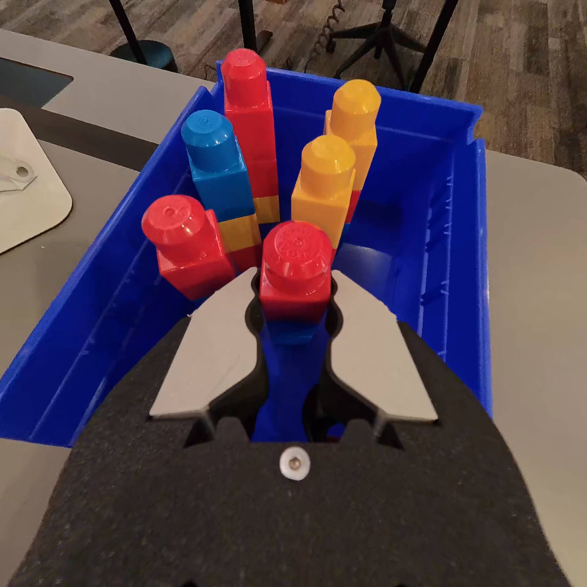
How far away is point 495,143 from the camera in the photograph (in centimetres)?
135.0

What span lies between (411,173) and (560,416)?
243mm

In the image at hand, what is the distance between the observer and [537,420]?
0.199m

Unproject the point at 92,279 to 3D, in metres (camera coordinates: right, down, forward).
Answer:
(-0.112, -0.008, 0.138)

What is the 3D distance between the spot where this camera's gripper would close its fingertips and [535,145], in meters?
1.958

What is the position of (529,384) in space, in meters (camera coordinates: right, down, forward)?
(0.200, 0.077, 0.209)

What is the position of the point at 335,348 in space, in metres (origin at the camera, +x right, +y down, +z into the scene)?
(0.014, 0.018, 0.080)

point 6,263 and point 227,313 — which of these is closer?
point 227,313

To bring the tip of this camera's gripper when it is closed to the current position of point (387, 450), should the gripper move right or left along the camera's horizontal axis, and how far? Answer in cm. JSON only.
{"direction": "right", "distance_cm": 1.9}

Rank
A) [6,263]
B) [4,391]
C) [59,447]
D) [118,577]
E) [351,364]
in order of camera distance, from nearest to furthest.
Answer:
[118,577] → [351,364] → [4,391] → [59,447] → [6,263]

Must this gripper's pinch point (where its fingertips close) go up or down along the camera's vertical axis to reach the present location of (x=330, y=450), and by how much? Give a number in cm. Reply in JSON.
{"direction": "down", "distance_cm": 4.3}

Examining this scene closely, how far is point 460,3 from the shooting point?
190.0 cm

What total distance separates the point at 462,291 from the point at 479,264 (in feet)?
0.055

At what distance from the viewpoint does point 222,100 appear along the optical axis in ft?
0.692

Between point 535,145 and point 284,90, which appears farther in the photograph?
point 535,145

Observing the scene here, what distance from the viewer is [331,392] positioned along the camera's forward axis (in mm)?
72

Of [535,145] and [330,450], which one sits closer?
[330,450]

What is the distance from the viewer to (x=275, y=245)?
97 millimetres

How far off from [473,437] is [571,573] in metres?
0.237

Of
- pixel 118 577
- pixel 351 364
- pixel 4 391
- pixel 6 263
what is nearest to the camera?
pixel 118 577

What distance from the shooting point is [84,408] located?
0.487 feet

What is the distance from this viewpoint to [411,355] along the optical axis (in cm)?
7.8

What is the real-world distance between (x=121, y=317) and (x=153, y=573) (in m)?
0.156

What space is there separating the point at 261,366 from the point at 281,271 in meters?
0.037

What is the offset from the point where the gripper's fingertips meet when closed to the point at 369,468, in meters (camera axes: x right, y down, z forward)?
(0.014, 0.045, -0.094)

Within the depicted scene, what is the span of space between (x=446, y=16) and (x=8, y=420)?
1894mm

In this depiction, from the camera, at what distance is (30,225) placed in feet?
0.845
